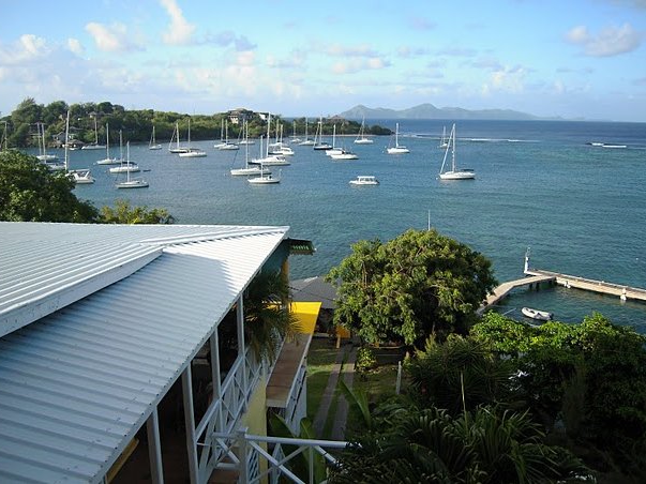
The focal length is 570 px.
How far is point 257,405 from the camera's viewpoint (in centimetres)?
1004

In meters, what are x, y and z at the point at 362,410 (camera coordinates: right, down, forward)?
(0.59, 2.49, 8.42)

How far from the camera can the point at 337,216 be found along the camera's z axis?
2099 inches

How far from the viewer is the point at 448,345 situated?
983cm

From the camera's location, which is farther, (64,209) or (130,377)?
(64,209)

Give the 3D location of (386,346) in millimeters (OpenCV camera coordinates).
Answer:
(2504, 4137, 22551)

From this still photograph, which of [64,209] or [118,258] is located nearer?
[118,258]

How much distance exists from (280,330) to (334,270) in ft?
40.6

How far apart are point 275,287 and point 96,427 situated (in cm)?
563

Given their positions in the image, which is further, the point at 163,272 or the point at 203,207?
the point at 203,207

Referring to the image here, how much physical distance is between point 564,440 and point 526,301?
85.6 feet

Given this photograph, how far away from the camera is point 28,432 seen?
13.7 feet

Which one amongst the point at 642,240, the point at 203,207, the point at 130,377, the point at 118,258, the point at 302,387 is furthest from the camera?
the point at 203,207

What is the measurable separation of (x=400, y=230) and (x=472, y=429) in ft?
141

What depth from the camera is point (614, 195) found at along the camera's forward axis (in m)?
63.5

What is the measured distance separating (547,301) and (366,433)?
96.8ft

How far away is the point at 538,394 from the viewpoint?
11.6m

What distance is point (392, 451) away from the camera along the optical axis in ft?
16.4

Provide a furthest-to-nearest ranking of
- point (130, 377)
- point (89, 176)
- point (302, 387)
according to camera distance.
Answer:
point (89, 176) → point (302, 387) → point (130, 377)

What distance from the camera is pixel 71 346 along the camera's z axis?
17.8 ft

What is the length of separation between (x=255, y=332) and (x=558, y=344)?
7062 millimetres

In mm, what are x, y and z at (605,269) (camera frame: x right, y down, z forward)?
(18941, 1830, 38067)

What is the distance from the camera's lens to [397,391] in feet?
55.5
